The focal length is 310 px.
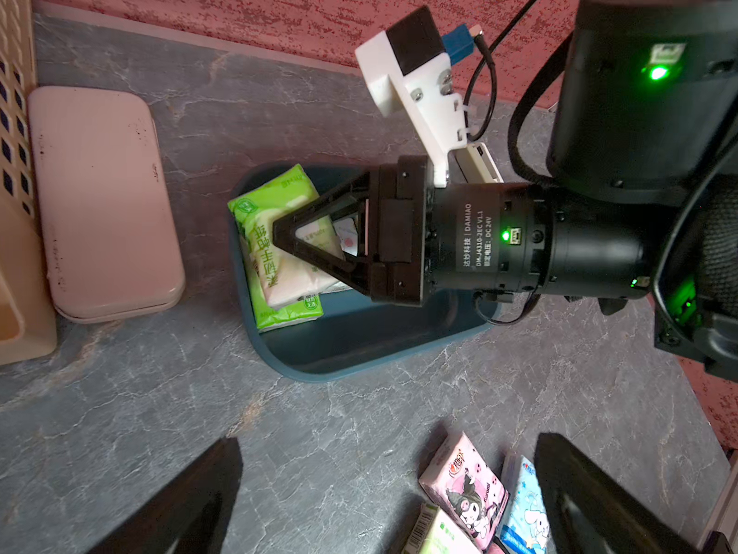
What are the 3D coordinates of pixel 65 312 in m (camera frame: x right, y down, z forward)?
(-0.184, 0.020, 0.202)

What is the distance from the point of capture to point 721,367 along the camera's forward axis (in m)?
0.110

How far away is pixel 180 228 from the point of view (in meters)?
0.268

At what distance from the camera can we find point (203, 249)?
269 mm

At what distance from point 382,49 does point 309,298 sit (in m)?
0.150

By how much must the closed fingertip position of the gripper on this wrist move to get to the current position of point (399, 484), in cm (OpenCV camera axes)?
(2.1, 11.9, 17.4)

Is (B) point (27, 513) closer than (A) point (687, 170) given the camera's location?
No

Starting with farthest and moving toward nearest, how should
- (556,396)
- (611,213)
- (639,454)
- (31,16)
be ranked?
(639,454) → (556,396) → (31,16) → (611,213)

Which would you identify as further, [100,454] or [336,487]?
[336,487]

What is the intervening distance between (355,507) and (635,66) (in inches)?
11.69

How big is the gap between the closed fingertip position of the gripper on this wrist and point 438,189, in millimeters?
119

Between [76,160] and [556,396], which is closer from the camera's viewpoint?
[76,160]

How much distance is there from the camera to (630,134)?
97mm

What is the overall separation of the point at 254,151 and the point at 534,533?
43.3cm

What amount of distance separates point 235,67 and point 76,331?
0.919 feet

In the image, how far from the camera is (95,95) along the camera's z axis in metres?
0.246

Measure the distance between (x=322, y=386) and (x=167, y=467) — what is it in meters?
0.112

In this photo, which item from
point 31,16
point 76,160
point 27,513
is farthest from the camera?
point 31,16

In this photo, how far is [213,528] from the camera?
86 mm

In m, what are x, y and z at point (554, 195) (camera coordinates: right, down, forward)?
(0.088, -0.036, 0.142)

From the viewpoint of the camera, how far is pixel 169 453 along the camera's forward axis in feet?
0.715

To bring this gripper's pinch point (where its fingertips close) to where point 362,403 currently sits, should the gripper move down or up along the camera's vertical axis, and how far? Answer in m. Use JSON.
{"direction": "down", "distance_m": 0.056}

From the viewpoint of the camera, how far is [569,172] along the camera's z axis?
0.394 feet

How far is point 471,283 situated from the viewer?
0.156 meters

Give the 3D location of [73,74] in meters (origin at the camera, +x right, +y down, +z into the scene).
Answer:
(-0.244, -0.158, 0.274)

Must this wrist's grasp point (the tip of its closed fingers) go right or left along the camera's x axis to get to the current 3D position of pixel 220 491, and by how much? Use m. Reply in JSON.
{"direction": "left", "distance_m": 0.047}

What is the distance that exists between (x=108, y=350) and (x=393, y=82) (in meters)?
0.245
